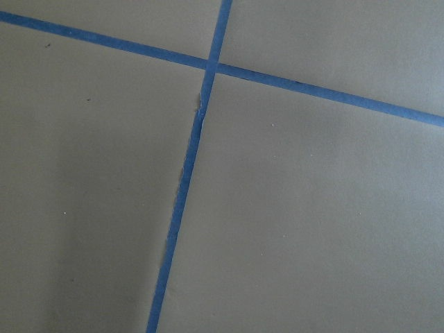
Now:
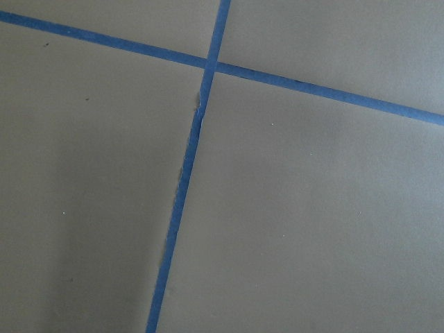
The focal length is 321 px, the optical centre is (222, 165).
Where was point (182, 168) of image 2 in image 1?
[182, 169]
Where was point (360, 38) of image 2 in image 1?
[360, 40]
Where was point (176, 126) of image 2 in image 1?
[177, 127]
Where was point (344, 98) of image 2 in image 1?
[344, 99]
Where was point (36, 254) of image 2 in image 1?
[37, 255]
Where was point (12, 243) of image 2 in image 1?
[13, 243]
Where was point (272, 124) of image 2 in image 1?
[272, 125]
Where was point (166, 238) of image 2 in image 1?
[166, 239]
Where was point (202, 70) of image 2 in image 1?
[203, 71]
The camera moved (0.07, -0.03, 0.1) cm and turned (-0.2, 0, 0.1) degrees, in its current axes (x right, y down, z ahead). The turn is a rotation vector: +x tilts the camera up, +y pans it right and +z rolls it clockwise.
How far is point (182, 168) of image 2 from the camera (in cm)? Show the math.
Same point in image 1: (182, 169)
Lens distortion: small
With the camera's turn undone = (182, 169) rotated by (0.2, 0, -0.1) degrees = (182, 168)
Parallax in x = 182 - 182 = 0 px, too small to triangulate
Depth ≈ 32.3 cm
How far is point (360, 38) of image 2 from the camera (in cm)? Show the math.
Same point in image 1: (360, 40)
Lens distortion: small
With the camera's turn undone = (360, 40) rotated by (0.2, 0, -0.1) degrees = (360, 38)
Parallax in x = 360 - 360 = 0 px, too small to triangulate
Depth ≈ 32.9 cm
